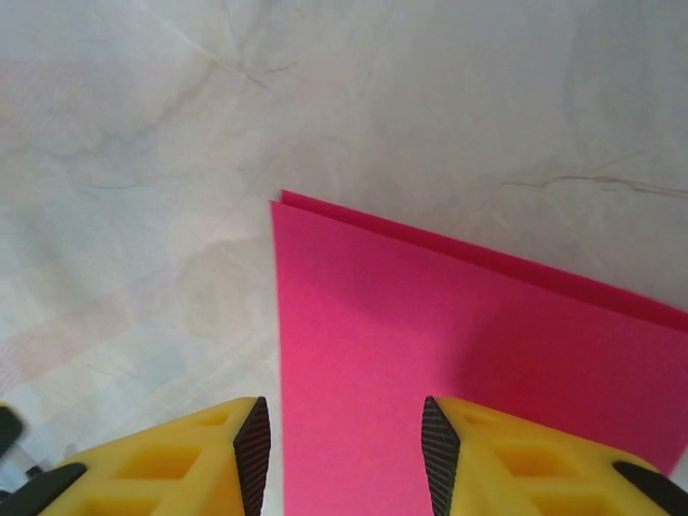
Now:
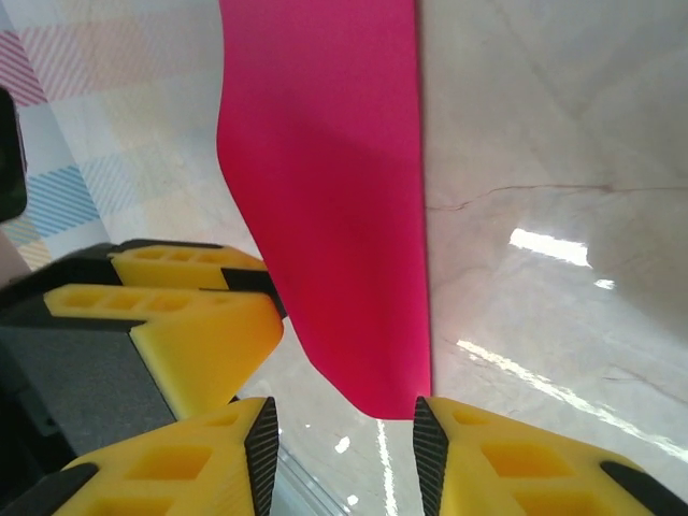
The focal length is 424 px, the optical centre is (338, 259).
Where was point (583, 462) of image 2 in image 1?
on the gripper
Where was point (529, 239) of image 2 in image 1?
out of view
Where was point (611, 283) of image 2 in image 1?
out of view
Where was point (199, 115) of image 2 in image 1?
[189, 360]
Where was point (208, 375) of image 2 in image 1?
out of view
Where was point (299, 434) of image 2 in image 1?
out of view
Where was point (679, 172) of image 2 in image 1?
out of view
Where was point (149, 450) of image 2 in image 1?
on the gripper
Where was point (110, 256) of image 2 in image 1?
moved
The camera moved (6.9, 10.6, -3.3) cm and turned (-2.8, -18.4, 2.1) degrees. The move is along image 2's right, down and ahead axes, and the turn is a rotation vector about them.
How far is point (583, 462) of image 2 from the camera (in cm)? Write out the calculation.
Match in image 1: it moves with the camera, so can't triangulate
Depth ≈ 6.2 cm
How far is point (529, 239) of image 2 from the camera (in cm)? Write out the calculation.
Match in image 1: out of view, so can't triangulate
Depth ≈ 10.4 cm
